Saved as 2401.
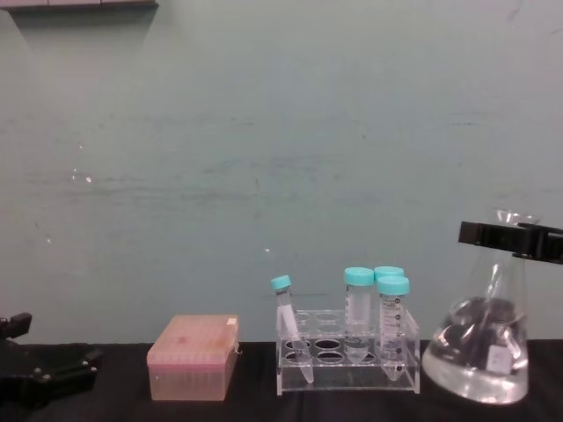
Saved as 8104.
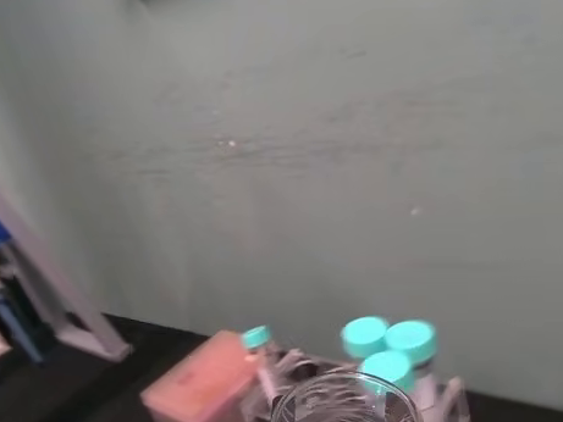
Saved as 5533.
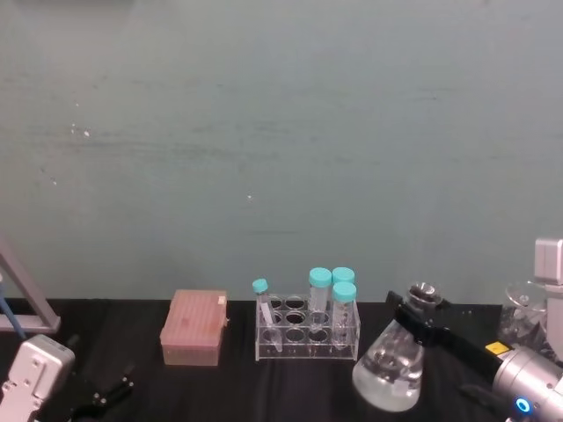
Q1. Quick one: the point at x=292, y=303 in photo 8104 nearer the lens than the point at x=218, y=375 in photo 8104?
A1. no

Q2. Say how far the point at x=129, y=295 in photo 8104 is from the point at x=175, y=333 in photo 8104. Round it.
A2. about 0.75 metres

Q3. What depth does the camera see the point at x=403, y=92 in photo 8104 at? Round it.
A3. about 0.64 metres

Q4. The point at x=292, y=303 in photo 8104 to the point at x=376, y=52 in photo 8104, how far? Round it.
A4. about 0.51 metres

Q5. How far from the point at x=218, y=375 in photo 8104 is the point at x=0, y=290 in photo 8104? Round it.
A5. about 0.30 metres

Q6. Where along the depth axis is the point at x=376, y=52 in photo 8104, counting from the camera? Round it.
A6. about 0.64 metres

